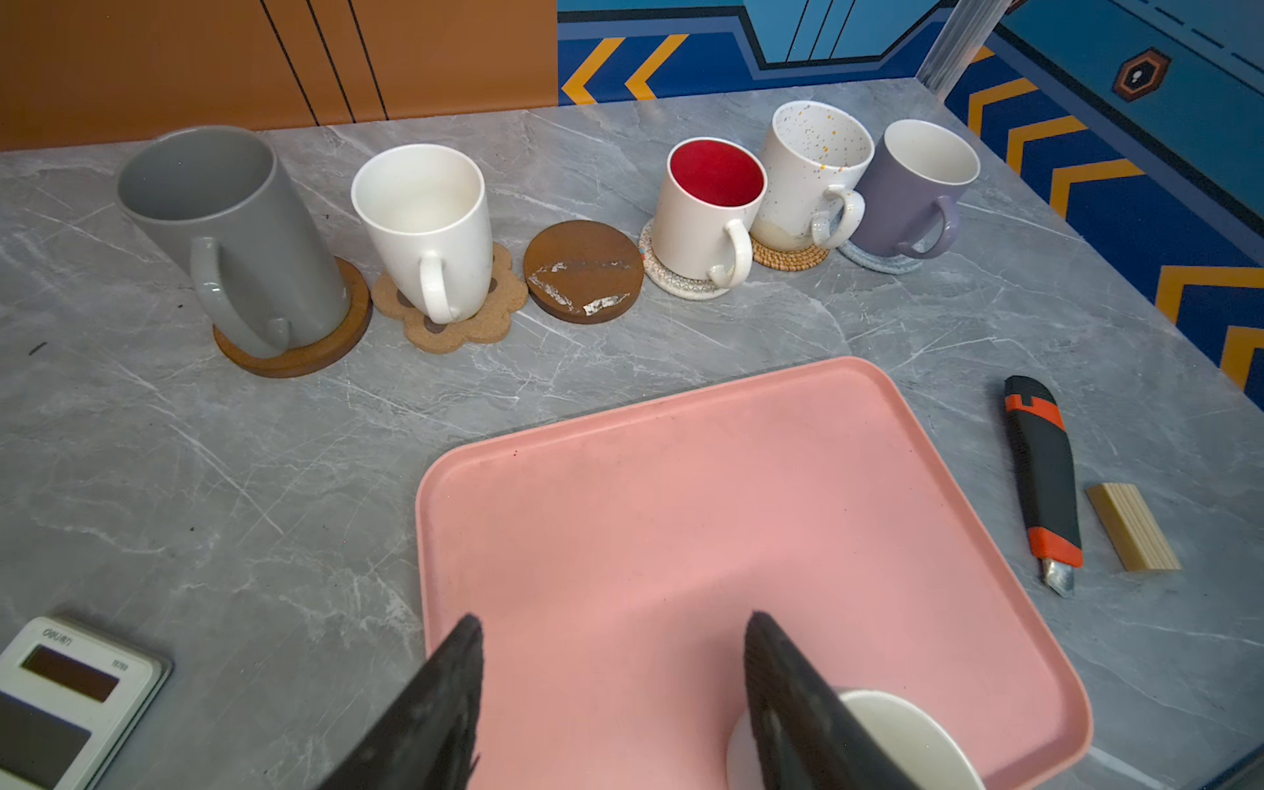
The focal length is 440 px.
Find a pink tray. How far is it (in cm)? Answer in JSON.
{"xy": [612, 533], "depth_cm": 30.1}
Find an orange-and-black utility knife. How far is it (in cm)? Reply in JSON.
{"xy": [1037, 432], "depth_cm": 35.5}
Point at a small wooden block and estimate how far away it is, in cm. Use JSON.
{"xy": [1116, 500], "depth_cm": 33.9}
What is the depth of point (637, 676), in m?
0.264
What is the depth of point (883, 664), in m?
0.280
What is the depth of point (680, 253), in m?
0.385
